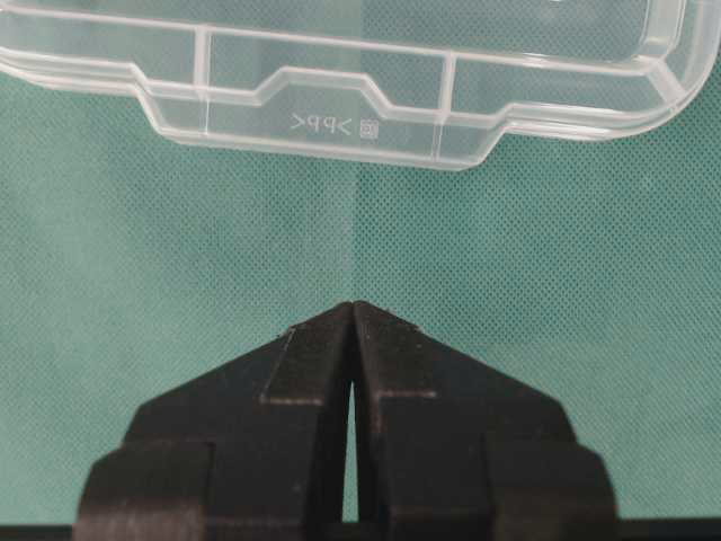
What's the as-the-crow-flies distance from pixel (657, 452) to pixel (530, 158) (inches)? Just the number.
3.8
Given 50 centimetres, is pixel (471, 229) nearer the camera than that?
yes
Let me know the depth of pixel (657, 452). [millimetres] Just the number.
218
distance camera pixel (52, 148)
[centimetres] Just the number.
20.0
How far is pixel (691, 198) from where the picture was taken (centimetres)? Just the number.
20.0
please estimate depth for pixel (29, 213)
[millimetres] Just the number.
204
